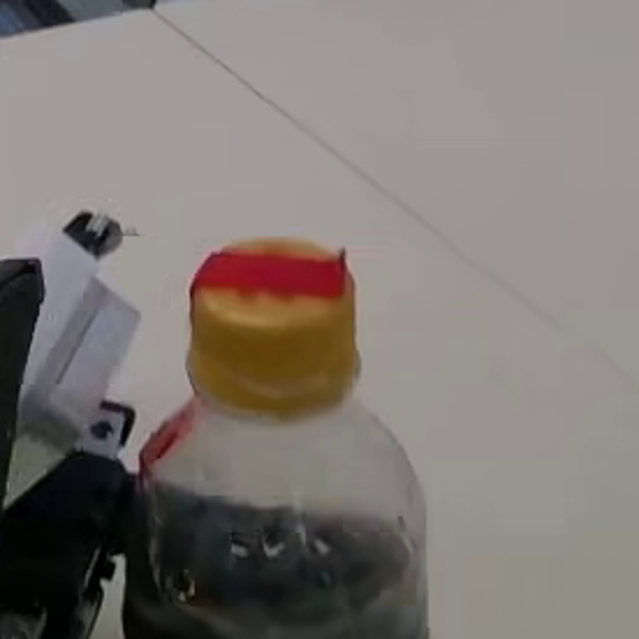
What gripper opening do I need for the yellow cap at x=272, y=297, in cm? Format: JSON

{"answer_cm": 2.8}

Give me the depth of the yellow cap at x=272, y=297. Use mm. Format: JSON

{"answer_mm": 159}

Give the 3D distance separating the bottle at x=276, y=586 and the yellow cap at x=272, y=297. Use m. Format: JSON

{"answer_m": 0.059}

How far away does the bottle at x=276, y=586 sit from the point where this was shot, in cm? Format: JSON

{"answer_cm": 17.4}

